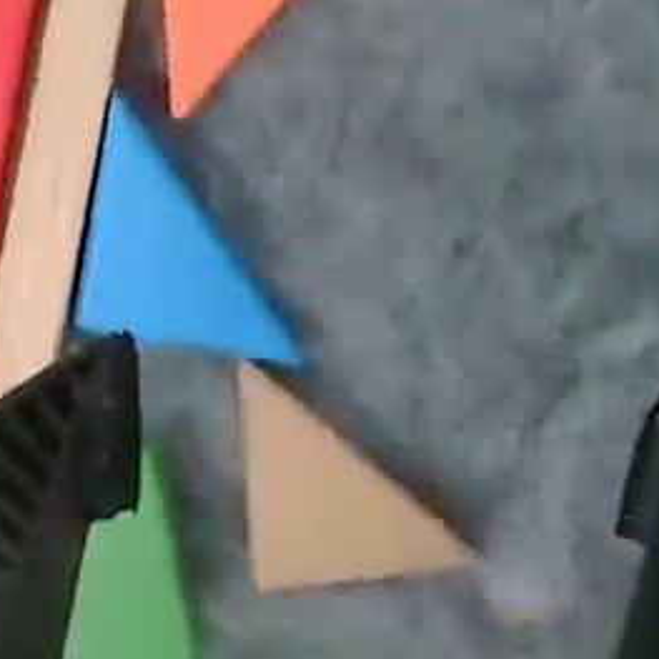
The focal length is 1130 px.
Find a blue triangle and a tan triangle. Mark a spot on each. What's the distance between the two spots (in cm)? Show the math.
Blue triangle: at (161, 274), depth: about 16.4 cm
Tan triangle: at (329, 517), depth: about 17.1 cm
Offset across the image: about 4.5 cm
Depth offset = 17.1 - 16.4 = 0.7 cm
Straight-line distance = sqrt(offset across the image^2 + depth offset^2) = sqrt(4.5^2 + 0.7^2) = 4.6 cm
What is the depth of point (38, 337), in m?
0.16
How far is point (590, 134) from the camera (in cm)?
17.3
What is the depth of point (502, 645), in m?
0.18
